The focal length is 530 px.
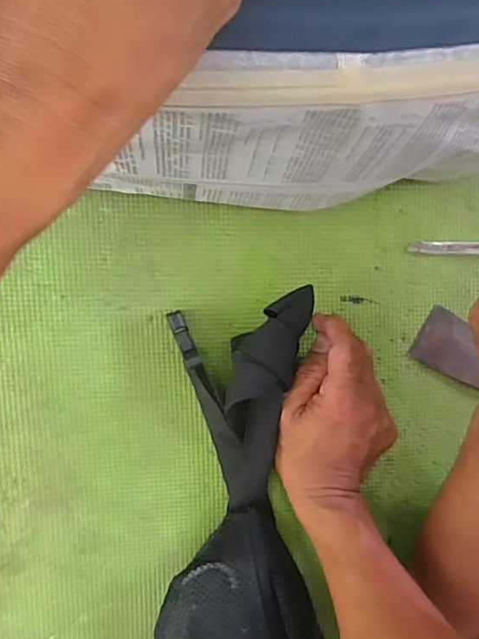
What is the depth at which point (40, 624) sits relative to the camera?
1.366ft

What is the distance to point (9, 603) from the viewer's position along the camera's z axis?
41.3cm

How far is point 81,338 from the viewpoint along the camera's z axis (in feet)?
1.342

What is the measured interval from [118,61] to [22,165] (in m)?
0.043

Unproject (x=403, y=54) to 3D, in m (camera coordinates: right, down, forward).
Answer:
(0.073, -0.117, 0.246)

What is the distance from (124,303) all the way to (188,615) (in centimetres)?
23.7

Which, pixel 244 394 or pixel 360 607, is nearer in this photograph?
pixel 360 607

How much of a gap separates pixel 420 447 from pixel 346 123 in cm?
28.9

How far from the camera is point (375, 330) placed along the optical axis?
0.442 m

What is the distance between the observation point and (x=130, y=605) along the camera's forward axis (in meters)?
0.424

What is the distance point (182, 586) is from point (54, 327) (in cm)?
21.6

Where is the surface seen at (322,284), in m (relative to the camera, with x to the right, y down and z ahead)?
(0.067, -0.028, 0.436)

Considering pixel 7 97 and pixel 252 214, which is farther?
pixel 252 214

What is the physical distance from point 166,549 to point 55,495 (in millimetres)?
98

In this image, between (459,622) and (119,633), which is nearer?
(459,622)

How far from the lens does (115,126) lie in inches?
7.28

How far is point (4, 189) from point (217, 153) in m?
0.170

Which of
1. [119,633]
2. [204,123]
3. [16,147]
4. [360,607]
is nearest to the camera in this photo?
[16,147]

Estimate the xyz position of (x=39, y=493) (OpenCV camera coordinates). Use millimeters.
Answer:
(-155, 136, 413)

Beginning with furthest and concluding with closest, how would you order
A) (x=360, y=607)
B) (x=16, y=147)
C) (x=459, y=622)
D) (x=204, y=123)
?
(x=459, y=622) > (x=360, y=607) > (x=204, y=123) > (x=16, y=147)

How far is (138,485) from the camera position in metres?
0.420

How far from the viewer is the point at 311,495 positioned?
38.6cm

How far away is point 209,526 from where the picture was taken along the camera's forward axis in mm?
425
